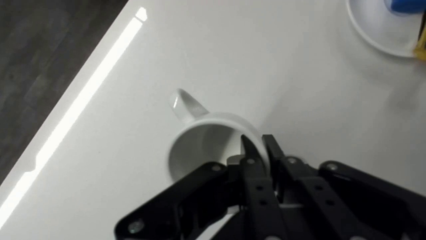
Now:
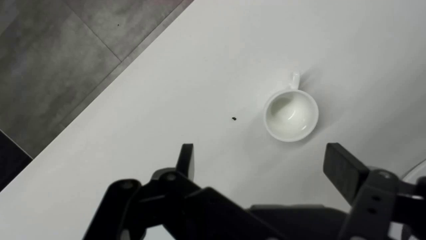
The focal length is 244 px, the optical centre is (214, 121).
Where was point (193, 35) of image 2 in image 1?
[59, 146]
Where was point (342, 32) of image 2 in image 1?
[231, 104]
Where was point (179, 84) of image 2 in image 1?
[54, 206]
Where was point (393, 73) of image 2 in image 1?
[312, 138]
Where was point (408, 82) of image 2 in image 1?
[335, 145]
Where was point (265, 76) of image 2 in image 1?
[155, 175]
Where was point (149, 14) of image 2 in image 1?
hidden
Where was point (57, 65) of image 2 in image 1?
hidden
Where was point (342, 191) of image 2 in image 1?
on the gripper
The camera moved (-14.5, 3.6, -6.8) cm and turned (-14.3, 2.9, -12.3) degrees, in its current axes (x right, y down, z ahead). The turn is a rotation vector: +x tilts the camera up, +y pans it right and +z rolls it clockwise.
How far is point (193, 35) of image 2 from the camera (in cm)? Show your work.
Match in image 1: (59, 146)
Lens distortion: small
With the camera's turn undone = (59, 146) rotated by (14.3, -2.9, 12.3) degrees = (42, 48)
Parallax in x = 42 - 193 = -151 px
Pixels from centre = 42 - 214 = -172 px
Depth = (focal length * move right - pixels from centre * move ahead) / parallax = (244 * (-14.5) - (-172) * (-6.8)) / (-151) = (-3538 - 1169.6) / (-151) = -4707.6 / (-151) = 31.2 cm
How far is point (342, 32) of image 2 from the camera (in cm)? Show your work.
Match in image 1: (231, 104)
Lens distortion: small
With the camera's turn undone = (231, 104) rotated by (14.3, -2.9, 12.3) degrees = (229, 44)
Parallax in x = 229 - 342 = -113 px
Pixels from centre = 229 - 214 = 15 px
Depth = (focal length * move right - pixels from centre * move ahead) / parallax = (244 * (-14.5) - 15 * (-6.8)) / (-113) = (-3538 - (-102)) / (-113) = -3436 / (-113) = 30.4 cm
